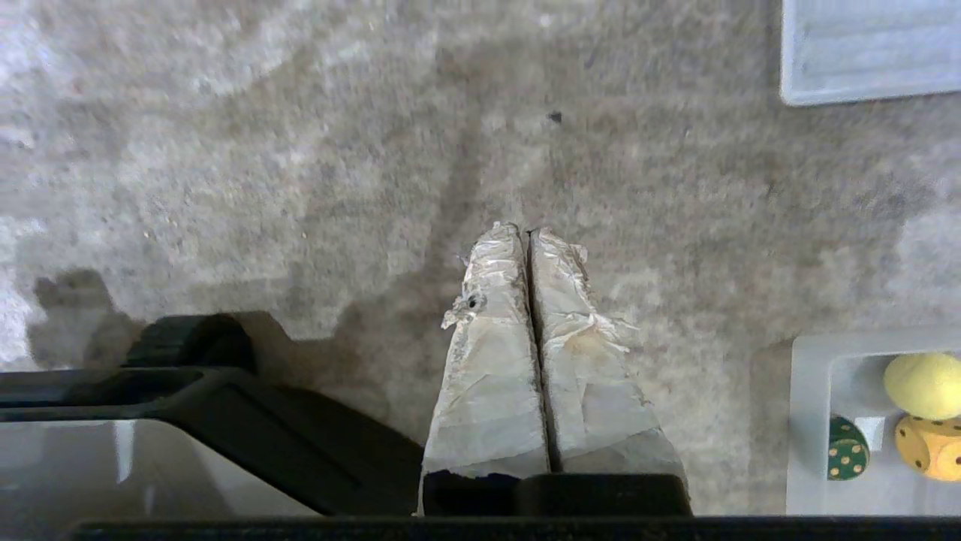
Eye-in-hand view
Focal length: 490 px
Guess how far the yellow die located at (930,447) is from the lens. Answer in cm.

Approximately 46.6 cm.

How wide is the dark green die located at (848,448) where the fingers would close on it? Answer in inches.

Approximately 1.5 in.

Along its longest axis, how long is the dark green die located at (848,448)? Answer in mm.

Approximately 58 mm.

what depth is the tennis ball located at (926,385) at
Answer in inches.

Approximately 17.7 in.

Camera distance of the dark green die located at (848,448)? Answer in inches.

Approximately 18.4 in.

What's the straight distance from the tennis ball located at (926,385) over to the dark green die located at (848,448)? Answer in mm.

Approximately 91 mm.

